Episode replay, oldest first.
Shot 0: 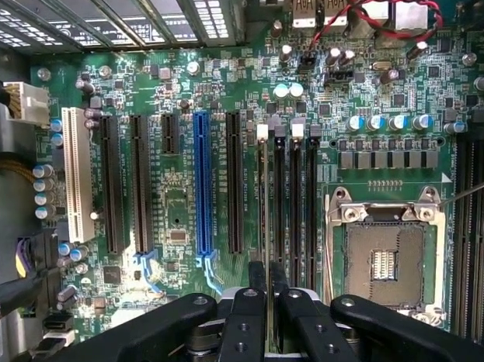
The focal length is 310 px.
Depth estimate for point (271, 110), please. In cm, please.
19 cm
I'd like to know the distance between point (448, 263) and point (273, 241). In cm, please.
11 cm
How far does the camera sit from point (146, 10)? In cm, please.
15 cm
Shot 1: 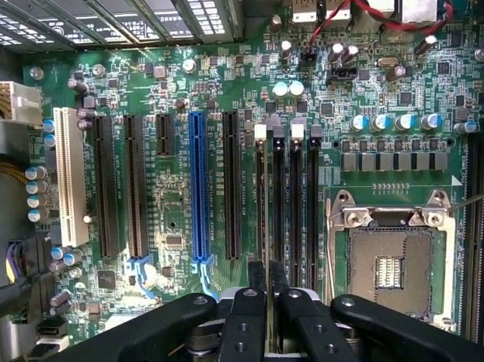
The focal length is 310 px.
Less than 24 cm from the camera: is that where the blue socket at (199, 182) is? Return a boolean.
True
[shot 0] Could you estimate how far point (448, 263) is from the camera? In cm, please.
19 cm
